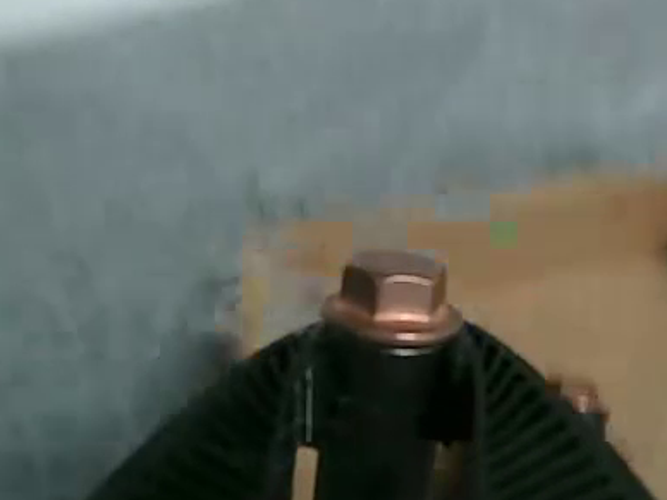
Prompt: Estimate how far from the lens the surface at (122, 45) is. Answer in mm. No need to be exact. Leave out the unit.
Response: 376

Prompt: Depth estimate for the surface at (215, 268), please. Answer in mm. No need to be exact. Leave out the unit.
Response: 281

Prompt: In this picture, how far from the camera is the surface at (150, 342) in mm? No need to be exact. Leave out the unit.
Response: 265

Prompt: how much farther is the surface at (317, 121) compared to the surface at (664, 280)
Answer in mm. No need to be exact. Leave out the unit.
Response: 78

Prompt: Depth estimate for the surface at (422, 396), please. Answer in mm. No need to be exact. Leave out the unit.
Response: 115

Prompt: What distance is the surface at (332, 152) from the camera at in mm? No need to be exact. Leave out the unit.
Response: 310

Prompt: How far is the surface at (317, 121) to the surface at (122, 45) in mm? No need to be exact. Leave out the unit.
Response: 114

